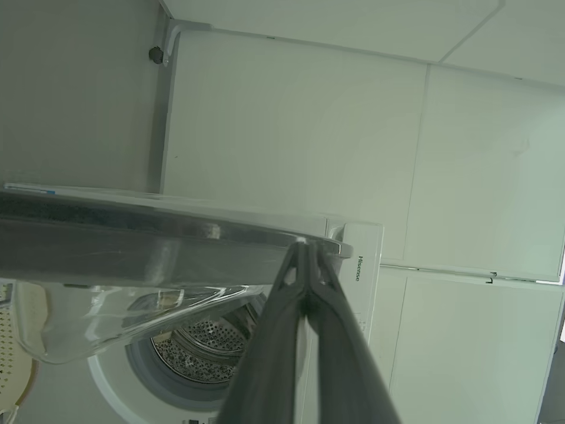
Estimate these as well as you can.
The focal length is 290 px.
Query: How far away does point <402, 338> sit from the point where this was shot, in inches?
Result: 47 inches
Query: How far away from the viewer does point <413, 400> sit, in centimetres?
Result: 121 centimetres
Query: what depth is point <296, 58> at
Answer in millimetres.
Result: 1105 millimetres
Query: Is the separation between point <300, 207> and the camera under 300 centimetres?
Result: Yes
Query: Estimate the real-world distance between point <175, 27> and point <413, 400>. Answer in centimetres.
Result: 183 centimetres
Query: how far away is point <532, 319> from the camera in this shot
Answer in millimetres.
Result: 1162 millimetres
